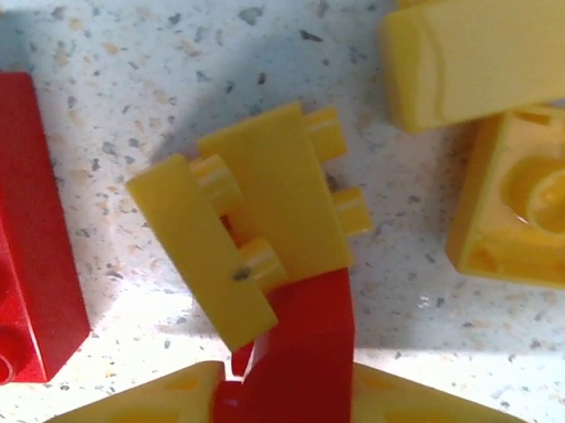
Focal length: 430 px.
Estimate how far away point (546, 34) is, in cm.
6.5
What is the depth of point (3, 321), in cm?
8.8
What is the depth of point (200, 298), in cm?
6.7
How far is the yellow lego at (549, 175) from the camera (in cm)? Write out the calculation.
Actual size ~ 3.1 cm
Edges: (533, 283), (560, 108)
Apparent size = sqrt((560 - 533)**2 + (283 - 108)**2) = 177 px
Distance from the camera = focal length * actual size / apparent size = 430 * 3.1 / 177 = 7.5 cm
